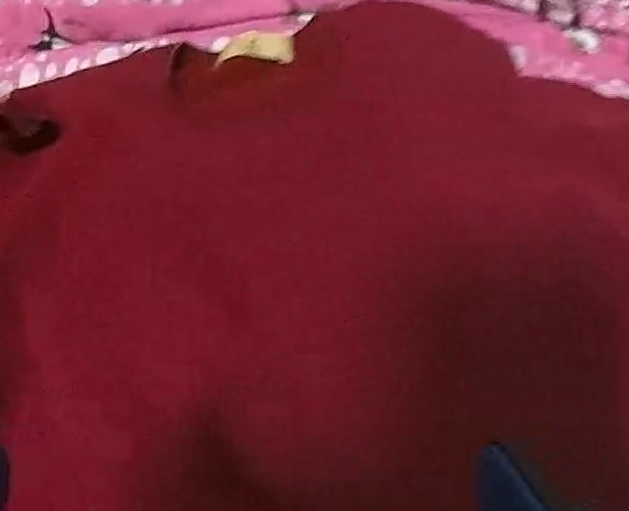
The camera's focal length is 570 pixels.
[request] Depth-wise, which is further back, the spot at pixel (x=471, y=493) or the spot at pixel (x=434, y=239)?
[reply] The spot at pixel (x=434, y=239).
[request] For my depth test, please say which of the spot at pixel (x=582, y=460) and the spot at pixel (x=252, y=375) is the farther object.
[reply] The spot at pixel (x=252, y=375).
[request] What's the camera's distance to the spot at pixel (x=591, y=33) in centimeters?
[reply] 31.9cm.
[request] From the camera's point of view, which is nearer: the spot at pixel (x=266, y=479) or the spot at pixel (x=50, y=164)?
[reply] The spot at pixel (x=266, y=479).
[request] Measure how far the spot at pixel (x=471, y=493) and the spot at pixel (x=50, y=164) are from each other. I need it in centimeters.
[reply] 23.8cm.
